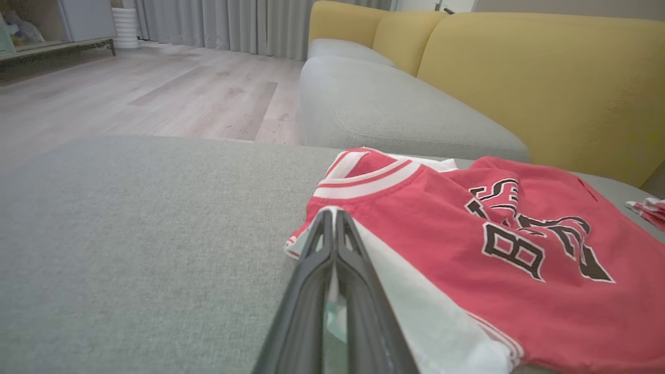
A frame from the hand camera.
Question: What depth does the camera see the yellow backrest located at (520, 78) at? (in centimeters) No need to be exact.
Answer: The yellow backrest located at (520, 78) sits about 78 centimeters away.

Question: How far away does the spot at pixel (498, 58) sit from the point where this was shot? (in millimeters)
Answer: The depth is 879 millimeters.

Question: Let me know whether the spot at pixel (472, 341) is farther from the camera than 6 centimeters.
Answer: yes

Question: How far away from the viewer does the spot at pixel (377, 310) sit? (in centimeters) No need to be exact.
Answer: 7 centimeters.

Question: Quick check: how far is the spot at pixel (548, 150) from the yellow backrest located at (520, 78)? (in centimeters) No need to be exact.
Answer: My estimate is 27 centimeters.

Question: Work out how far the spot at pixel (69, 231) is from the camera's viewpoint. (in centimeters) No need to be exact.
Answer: 19 centimeters.

